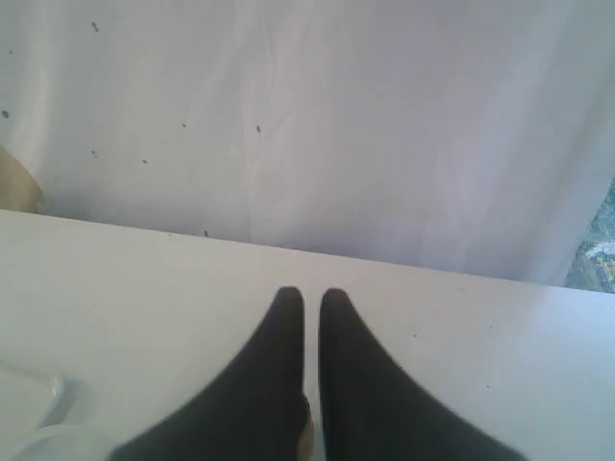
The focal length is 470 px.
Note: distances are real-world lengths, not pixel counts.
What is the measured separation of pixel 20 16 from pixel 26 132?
0.163m

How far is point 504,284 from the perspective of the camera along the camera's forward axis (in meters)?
0.634

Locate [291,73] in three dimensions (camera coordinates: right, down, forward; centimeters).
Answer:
(-1.8, -16.2, 56.3)

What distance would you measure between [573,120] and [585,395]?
0.996 feet

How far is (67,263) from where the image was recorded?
2.102 feet

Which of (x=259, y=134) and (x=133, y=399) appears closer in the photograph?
(x=133, y=399)

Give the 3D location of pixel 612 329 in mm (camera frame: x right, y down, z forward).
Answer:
(372, 146, 581)

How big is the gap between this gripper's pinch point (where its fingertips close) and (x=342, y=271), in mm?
526

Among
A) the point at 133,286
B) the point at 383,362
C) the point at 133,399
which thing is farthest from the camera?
the point at 133,286

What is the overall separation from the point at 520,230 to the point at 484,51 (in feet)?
0.845

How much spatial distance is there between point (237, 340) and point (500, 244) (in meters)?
0.640

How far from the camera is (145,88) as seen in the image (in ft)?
1.979

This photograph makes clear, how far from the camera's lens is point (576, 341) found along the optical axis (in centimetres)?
56.6

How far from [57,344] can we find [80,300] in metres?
0.065

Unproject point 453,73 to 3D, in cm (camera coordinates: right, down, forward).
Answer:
(16.5, -15.4, 53.6)

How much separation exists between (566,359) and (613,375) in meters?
0.049

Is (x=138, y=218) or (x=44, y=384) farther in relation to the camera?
(x=138, y=218)

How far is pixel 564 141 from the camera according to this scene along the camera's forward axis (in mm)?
565

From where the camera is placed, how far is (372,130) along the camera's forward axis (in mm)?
588

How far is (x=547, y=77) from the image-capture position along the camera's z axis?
52.6cm

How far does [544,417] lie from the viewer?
49.0 centimetres

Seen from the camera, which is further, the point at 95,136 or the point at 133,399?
the point at 95,136

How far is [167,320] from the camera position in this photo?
0.569 metres

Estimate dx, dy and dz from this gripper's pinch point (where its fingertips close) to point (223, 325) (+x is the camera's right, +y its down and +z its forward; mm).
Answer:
(-100, 104, 446)

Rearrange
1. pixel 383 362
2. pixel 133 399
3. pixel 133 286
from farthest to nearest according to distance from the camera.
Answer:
pixel 133 286
pixel 133 399
pixel 383 362

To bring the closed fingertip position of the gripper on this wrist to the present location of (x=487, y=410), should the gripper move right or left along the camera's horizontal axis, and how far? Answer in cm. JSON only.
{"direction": "right", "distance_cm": 18.6}

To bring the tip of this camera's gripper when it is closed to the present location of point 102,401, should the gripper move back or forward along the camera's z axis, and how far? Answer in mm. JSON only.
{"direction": "forward", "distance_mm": 368}
